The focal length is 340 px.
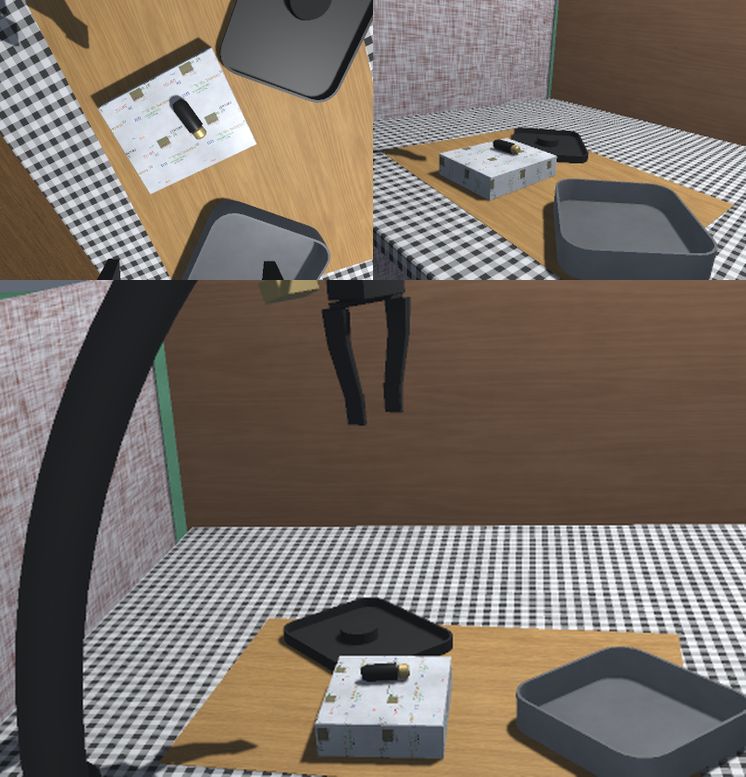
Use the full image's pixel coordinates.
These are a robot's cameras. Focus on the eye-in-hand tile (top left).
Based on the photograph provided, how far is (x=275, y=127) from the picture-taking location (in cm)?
48.3

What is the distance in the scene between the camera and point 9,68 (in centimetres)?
47.5

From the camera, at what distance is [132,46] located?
0.459 metres

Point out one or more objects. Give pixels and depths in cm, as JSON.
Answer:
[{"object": "plug", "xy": [189, 119], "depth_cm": 42.2}, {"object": "tray", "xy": [312, 44], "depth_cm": 44.6}, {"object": "box", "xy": [164, 131], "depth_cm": 44.9}]

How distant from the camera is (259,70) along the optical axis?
0.458 m

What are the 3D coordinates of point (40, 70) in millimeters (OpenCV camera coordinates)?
(-198, -94, 474)

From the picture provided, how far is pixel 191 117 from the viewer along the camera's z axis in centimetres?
42.2

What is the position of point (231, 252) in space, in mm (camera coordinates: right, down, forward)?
(73, 185, 543)

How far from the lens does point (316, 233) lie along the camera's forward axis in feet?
1.682

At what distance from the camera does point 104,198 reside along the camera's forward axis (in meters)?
0.527

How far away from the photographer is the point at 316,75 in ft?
1.500
